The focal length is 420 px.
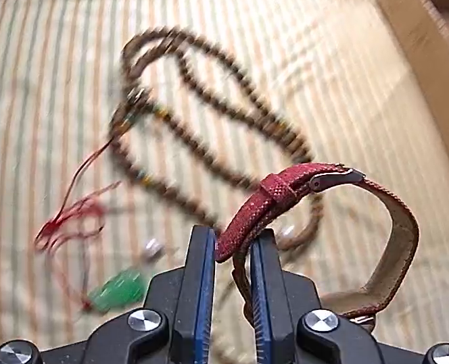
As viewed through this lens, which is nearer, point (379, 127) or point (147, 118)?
point (147, 118)

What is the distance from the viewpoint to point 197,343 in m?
0.074

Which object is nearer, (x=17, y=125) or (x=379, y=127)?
(x=17, y=125)

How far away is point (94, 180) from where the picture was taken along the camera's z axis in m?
0.228

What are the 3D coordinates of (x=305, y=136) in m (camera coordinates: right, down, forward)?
(0.054, -0.030, 0.270)

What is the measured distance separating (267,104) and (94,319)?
0.173m

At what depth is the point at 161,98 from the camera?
0.260 meters

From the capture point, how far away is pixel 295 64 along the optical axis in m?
0.297

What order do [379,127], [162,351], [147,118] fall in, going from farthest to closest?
[379,127] → [147,118] → [162,351]

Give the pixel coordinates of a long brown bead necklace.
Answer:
(219, 102)

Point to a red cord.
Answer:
[74,227]

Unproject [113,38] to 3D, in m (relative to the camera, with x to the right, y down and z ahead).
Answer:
(-0.078, -0.099, 0.272)

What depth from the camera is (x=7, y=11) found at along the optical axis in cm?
26.3

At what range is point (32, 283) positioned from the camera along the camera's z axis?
19.7cm

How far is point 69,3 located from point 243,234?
0.816 feet

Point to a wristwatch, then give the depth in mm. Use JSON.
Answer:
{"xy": [320, 229], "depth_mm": 245}

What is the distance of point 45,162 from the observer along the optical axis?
225 mm

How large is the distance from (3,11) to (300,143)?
0.776ft

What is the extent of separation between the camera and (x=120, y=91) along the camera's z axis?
0.839ft

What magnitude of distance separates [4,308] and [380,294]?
0.579 ft
